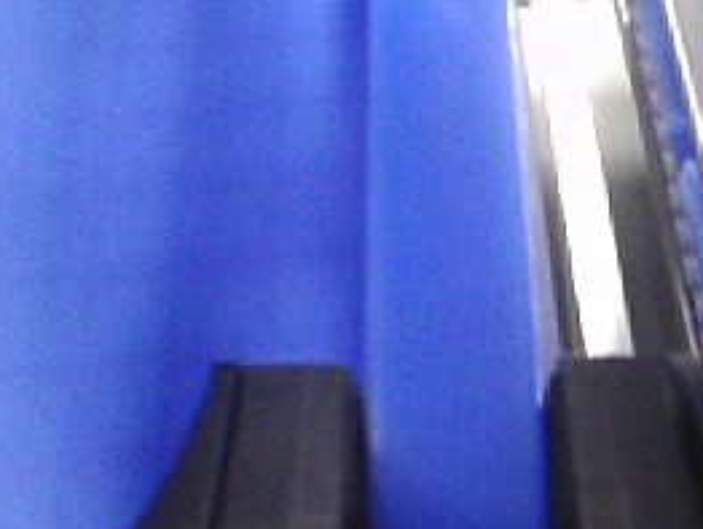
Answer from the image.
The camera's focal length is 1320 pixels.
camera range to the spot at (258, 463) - 0.10 m.
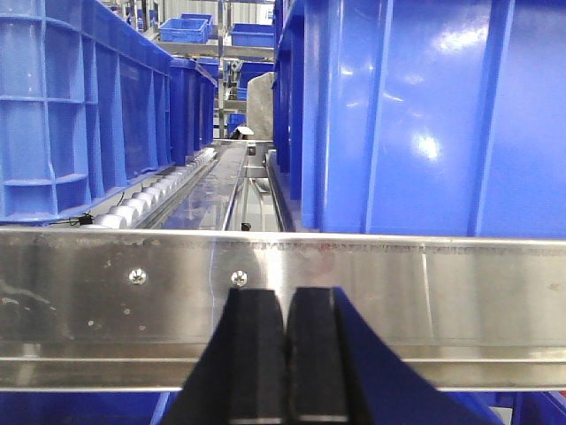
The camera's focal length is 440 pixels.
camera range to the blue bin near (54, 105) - 0.30 m.
